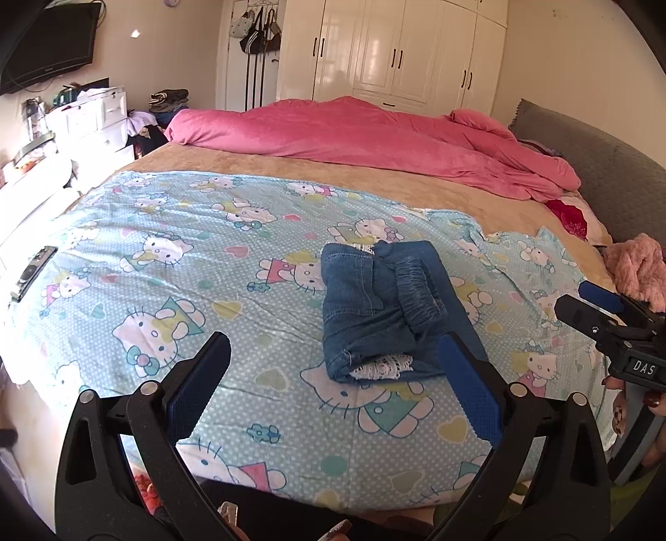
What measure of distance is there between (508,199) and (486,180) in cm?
12.1

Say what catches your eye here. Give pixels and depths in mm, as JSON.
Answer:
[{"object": "light-blue cartoon-cat sheet", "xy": [175, 232], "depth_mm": 377}]

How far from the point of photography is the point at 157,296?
0.893 feet

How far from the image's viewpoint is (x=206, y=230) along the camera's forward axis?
392 millimetres

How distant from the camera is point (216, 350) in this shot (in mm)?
94

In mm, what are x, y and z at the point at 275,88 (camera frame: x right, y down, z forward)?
(-718, -2214, 2603)

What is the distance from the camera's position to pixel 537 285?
397 mm

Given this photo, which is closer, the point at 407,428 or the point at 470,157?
the point at 407,428

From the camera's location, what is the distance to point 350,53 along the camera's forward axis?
189.0 cm

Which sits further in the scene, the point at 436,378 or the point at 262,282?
the point at 262,282

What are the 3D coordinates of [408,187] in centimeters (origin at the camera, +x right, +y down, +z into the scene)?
(20.9, -21.3, 65.8)

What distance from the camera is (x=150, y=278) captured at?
294 millimetres

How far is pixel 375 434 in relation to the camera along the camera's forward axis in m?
0.196

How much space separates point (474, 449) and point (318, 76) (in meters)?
2.846

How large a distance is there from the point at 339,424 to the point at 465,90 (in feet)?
10.030

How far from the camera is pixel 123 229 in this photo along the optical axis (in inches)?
13.83

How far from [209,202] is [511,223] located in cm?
79.9

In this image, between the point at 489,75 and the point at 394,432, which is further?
the point at 489,75
